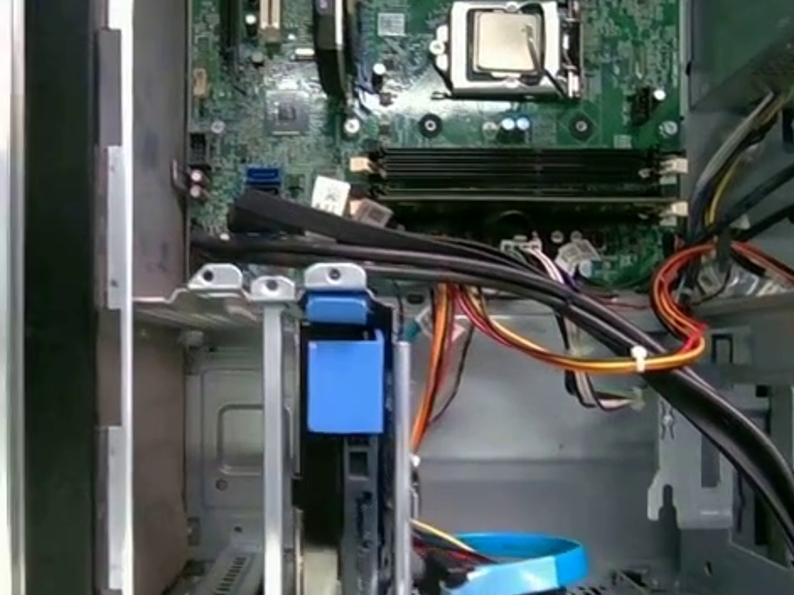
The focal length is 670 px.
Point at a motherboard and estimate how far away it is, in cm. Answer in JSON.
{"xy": [494, 98], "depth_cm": 32.8}
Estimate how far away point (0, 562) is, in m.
0.349
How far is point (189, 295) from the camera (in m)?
0.197
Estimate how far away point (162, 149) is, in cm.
29.7
